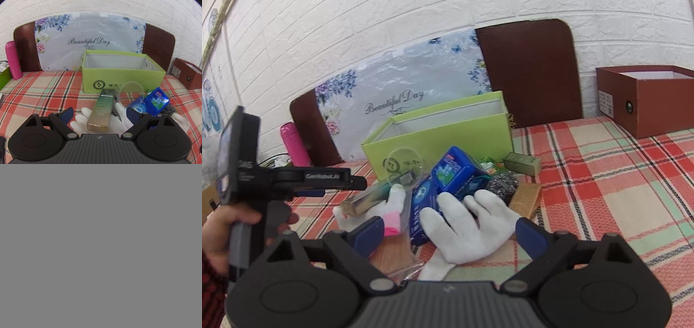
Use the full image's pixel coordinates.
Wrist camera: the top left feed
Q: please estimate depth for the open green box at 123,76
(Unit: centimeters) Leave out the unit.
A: 26.2
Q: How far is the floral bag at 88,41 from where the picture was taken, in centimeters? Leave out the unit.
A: 34.8
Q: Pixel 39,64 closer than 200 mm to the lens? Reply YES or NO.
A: NO.
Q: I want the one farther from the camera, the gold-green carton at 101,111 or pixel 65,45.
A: pixel 65,45
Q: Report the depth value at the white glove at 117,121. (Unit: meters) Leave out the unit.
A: 0.186
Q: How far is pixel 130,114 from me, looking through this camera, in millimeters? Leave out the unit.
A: 118
